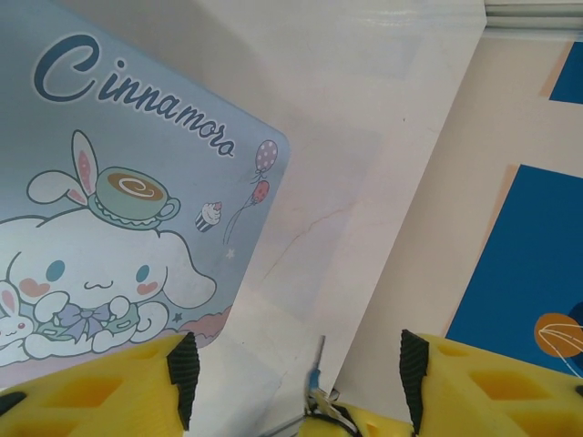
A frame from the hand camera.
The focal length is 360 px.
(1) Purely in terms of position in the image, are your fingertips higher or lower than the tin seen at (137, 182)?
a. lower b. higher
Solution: a. lower
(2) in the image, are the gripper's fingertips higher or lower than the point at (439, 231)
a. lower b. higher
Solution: a. lower
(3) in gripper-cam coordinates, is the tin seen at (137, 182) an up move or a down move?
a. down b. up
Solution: b. up
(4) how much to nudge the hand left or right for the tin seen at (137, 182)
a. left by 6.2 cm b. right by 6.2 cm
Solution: a. left by 6.2 cm
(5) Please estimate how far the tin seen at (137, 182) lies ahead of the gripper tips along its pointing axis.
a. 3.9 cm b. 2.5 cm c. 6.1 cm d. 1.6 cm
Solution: c. 6.1 cm
